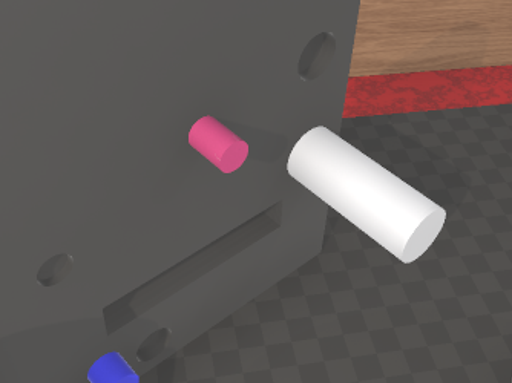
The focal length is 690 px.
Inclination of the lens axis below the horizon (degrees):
44 deg
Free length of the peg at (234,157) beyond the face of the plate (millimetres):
18 mm
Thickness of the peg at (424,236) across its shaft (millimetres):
27 mm
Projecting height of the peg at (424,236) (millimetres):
68 mm
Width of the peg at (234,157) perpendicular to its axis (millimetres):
14 mm
